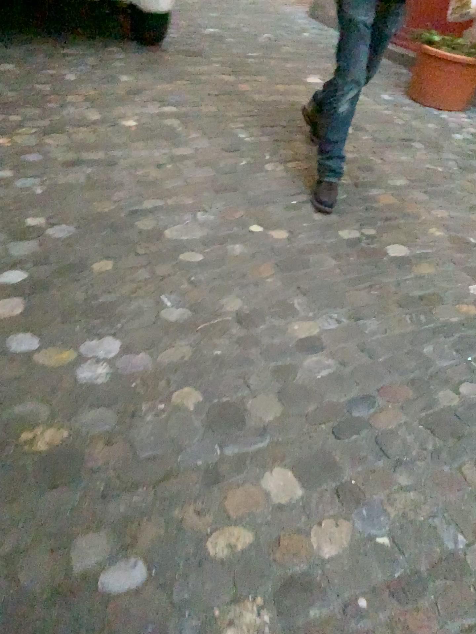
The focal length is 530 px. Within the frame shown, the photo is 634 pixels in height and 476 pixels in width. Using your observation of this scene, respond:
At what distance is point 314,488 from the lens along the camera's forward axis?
1.26 metres

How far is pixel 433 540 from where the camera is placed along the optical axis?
1202mm

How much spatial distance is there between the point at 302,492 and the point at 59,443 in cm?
59

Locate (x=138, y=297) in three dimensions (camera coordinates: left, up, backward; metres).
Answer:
(0.32, 0.04, -1.70)

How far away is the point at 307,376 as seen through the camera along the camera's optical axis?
60.9 inches

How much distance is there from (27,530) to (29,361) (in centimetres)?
49

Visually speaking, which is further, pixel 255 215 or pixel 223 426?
pixel 255 215

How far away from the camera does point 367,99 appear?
11.9 feet

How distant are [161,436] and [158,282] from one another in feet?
2.04

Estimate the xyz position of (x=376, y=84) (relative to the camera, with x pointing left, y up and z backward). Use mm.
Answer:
(-1030, 1667, -3871)

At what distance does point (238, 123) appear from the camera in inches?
117

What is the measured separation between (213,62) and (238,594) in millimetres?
3704

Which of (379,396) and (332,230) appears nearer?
(379,396)

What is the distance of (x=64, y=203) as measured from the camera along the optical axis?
2.08m

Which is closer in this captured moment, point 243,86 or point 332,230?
point 332,230

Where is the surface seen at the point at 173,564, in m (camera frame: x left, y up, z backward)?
(0.13, -0.52, -1.08)

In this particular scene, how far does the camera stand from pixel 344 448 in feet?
4.47

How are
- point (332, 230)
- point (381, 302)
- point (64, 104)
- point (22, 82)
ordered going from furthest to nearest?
point (22, 82), point (64, 104), point (332, 230), point (381, 302)

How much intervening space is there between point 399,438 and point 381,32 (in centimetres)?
173

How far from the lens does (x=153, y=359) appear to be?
1509 millimetres

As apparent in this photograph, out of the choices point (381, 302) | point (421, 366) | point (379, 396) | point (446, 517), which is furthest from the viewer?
point (381, 302)

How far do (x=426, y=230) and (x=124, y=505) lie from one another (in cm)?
179

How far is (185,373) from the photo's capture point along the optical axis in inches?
58.5
